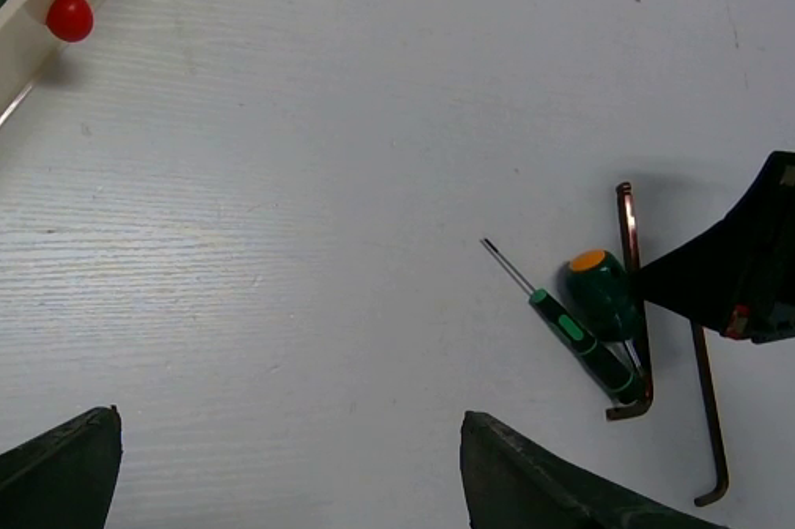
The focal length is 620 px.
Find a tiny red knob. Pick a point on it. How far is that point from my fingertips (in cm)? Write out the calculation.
Where the fingertips would meet: pixel (287, 425), depth ≈ 14.9 cm
Tiny red knob: pixel (71, 18), depth ≈ 24.8 cm
Ahead = object depth - fingertip depth = 24.8 - 14.9 = 9.9 cm
Right of the fingertips ≈ -9.1 cm
Down from the fingertips ≈ -15.3 cm
Total distance = sqrt(ahead^2 + right^2 + down^2) = sqrt(9.9^2 + (-9.1)^2 + (-15.3)^2) = 20.4 cm
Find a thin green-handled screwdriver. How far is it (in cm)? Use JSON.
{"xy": [624, 384], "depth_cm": 39.5}
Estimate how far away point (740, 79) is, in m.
0.488
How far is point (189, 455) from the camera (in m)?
0.297
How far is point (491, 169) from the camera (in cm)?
38.1
